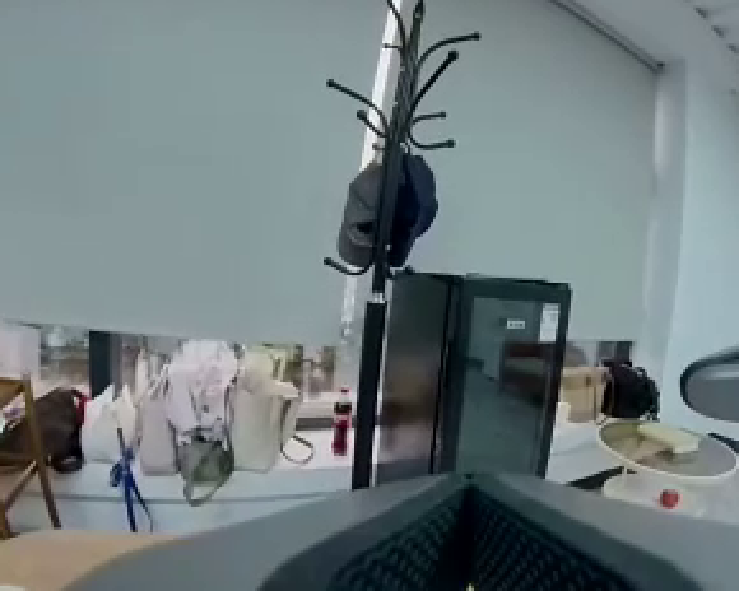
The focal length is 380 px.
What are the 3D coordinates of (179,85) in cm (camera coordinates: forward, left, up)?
(119.2, 65.7, 68.0)

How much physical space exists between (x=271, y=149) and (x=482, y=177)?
0.84 m

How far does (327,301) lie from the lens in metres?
1.42

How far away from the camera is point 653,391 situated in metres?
1.72

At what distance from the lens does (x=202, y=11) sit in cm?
117.4

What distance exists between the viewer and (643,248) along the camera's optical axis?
189.0 cm

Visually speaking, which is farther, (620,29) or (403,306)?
(620,29)

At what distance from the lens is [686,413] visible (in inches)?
74.98

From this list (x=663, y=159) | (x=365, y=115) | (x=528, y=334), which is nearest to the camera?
(x=365, y=115)

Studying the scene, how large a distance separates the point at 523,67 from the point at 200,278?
161.4 cm

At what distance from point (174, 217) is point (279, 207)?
34.1 centimetres

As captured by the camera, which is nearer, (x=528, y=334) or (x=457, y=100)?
(x=528, y=334)

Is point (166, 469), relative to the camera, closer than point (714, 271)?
Yes

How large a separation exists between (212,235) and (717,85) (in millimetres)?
3153

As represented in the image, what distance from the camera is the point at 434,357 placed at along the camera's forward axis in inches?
37.20

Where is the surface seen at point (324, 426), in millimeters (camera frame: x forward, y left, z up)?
(1535, 189, -521)

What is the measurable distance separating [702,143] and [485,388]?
2263 millimetres

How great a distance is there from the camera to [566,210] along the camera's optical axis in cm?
167.3

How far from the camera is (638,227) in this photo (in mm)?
1862

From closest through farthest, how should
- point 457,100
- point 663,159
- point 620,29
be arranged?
1. point 457,100
2. point 620,29
3. point 663,159

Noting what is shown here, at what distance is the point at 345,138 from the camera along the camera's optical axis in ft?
4.50

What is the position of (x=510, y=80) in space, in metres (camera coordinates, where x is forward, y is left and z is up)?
(1.520, -0.595, 0.986)

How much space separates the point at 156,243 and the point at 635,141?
7.863 ft
